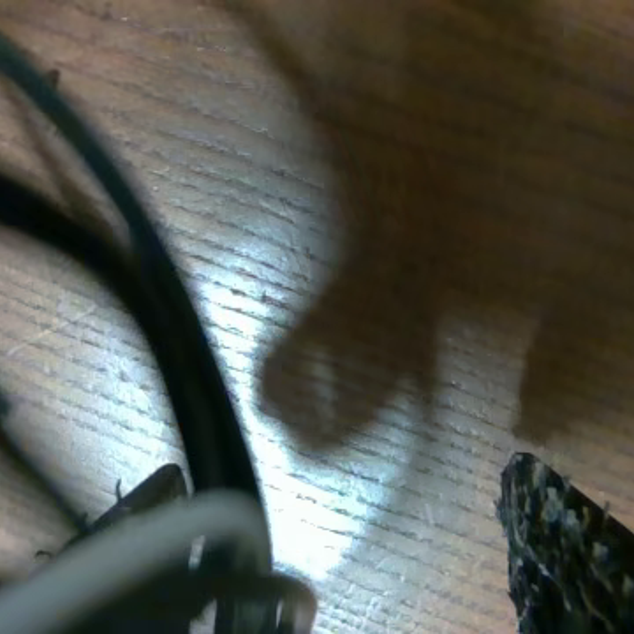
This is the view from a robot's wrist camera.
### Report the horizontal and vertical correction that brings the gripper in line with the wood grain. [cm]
3.3cm to the right, then 4.6cm up

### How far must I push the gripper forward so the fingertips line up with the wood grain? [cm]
2.2cm

